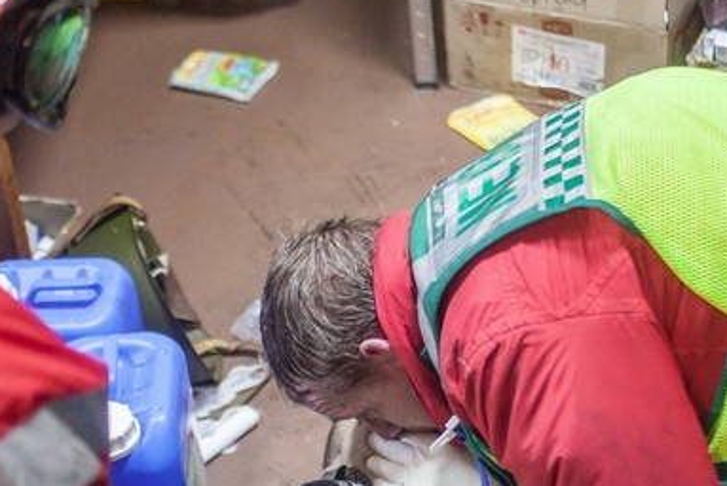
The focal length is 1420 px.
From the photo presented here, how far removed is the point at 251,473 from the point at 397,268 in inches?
31.3

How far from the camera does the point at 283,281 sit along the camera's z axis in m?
1.66

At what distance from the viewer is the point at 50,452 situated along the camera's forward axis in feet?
2.92

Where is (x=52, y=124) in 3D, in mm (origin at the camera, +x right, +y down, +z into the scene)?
(-239, -90, 1103)

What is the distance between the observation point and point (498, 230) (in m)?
1.41

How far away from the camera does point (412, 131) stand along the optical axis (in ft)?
10.0

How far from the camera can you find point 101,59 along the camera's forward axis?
3.46 metres

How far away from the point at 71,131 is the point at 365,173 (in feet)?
2.31

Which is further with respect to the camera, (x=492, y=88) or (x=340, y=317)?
(x=492, y=88)

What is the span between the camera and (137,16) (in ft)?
11.9

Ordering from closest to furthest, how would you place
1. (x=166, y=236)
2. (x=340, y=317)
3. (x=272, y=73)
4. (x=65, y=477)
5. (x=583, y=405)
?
1. (x=65, y=477)
2. (x=583, y=405)
3. (x=340, y=317)
4. (x=166, y=236)
5. (x=272, y=73)

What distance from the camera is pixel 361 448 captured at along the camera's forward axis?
75.5 inches

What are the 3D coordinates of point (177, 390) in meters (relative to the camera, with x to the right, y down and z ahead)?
(-0.25, 0.20, 1.91)

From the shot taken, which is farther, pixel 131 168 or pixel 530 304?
pixel 131 168

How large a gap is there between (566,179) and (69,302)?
964 mm

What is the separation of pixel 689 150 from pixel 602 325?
188 millimetres

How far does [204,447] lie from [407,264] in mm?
848

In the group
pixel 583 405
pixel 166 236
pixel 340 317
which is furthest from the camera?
pixel 166 236

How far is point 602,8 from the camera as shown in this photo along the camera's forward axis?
2912mm

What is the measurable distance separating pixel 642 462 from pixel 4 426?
70 cm

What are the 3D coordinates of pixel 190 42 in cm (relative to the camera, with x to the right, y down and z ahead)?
(-42, -49, 351)

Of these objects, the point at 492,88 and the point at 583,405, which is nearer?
the point at 583,405

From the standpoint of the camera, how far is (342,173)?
295 cm
